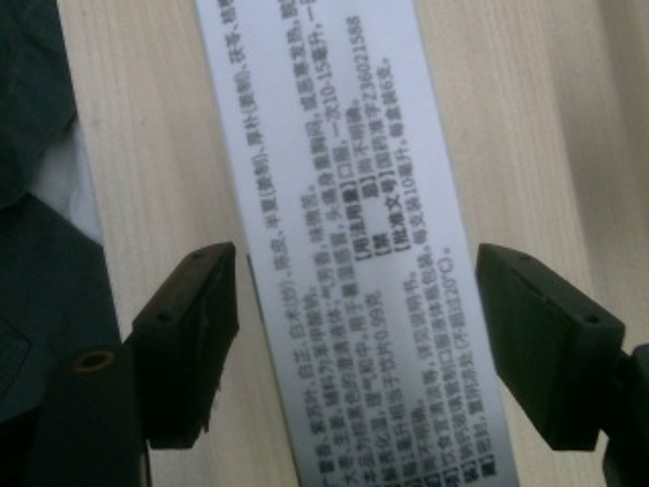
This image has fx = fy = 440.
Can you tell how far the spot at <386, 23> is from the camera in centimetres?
~5.3 cm
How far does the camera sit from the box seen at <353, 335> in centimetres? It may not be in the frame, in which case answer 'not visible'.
~5.5 cm
